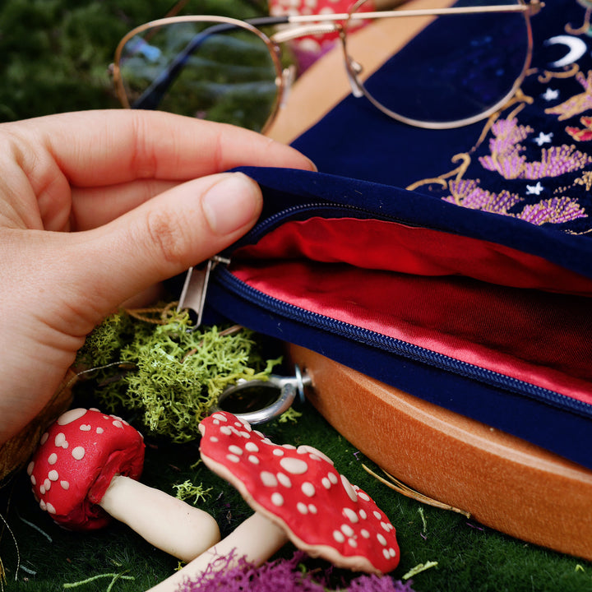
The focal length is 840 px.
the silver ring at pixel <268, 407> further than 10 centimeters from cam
Yes.
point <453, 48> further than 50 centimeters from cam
No.
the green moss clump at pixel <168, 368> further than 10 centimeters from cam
Yes.
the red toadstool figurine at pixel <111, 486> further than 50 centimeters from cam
No.
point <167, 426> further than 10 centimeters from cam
Yes.
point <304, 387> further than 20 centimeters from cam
Yes.
